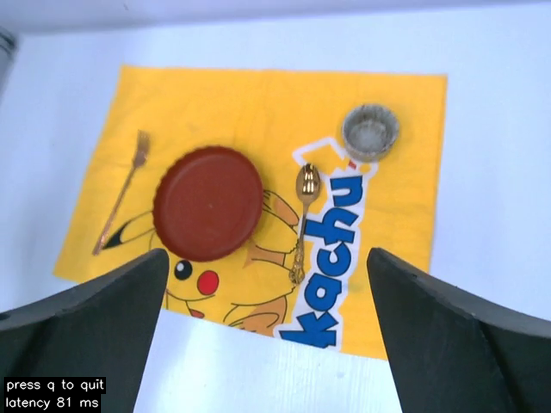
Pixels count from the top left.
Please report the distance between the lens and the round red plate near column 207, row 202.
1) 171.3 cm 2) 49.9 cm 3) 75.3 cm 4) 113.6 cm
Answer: 2)
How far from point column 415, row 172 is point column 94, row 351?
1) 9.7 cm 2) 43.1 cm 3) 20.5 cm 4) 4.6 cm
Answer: 2)
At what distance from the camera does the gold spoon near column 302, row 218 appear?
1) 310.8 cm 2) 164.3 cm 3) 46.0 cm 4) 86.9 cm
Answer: 3)
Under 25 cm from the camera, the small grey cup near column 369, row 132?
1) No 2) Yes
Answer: 1)
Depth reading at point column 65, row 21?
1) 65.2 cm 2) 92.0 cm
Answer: 1)
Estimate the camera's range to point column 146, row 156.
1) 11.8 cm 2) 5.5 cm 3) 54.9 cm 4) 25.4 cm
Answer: 3)
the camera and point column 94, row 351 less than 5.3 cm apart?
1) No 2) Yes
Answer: 1)
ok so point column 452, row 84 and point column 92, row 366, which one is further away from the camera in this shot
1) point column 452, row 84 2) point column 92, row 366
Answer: 1)
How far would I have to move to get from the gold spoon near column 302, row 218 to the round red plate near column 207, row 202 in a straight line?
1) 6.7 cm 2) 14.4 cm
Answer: 2)
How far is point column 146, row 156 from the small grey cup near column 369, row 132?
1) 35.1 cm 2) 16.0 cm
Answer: 1)
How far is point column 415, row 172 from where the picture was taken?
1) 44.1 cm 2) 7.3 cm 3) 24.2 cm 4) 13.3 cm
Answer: 1)
